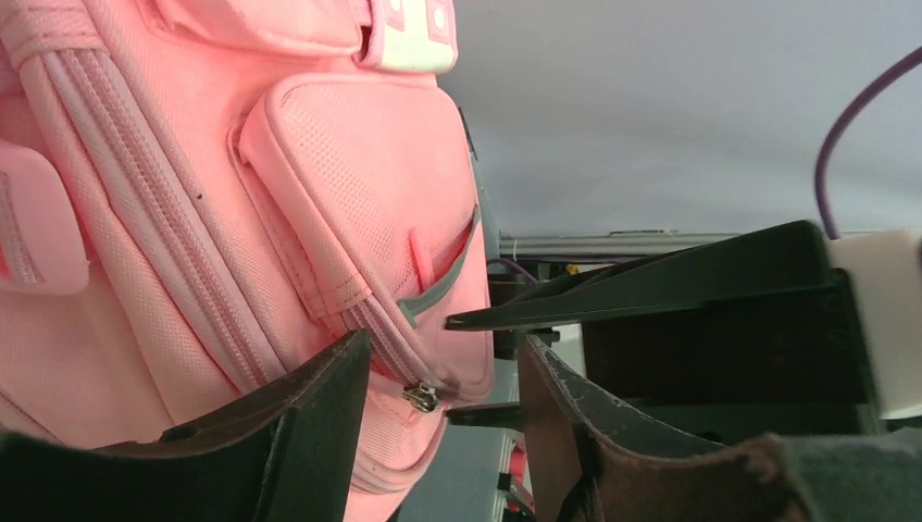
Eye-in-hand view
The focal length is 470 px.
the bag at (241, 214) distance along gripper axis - 0.7 inches
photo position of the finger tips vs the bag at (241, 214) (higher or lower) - lower
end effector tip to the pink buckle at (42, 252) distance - 4.1 inches
